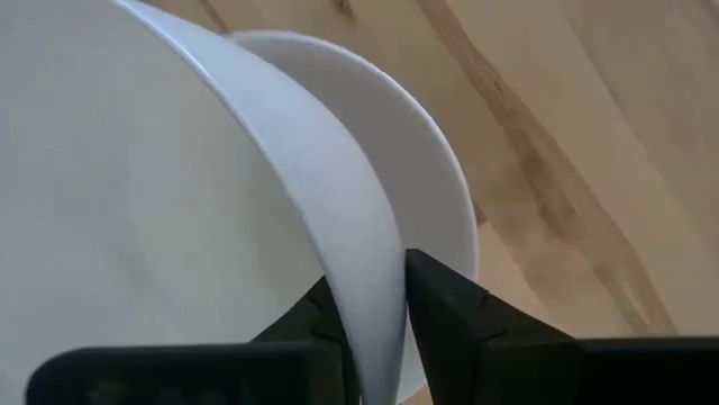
Specify the displacement of the fingertips to the white bowl seen at (193, 195), resolved along the gripper's left-right, up-down and forward-back axes. Reply in plain English.

I'd say 7.4 centimeters to the left, 0.8 centimeters up and 3.6 centimeters forward.

